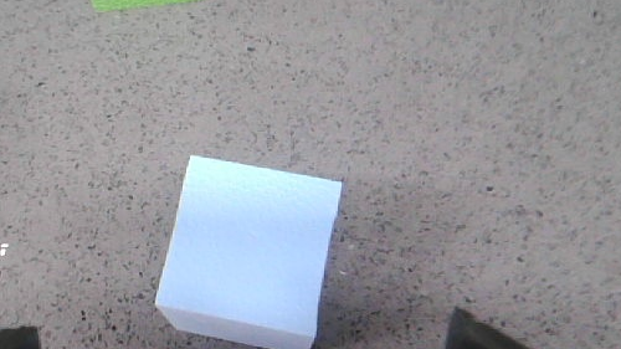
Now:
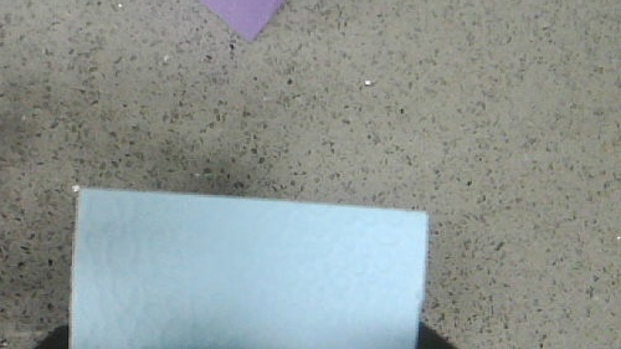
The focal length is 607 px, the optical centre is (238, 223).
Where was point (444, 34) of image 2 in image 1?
out of view
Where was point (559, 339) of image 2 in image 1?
out of view
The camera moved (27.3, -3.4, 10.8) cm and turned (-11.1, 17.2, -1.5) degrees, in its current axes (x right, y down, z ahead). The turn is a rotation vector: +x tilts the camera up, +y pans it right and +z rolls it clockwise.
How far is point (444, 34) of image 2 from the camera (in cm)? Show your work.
In image 1: out of view, so can't triangulate
Depth by eye ~ 29.5 cm
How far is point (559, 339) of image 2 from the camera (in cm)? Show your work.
In image 1: out of view, so can't triangulate
Depth by eye ~ 28.5 cm
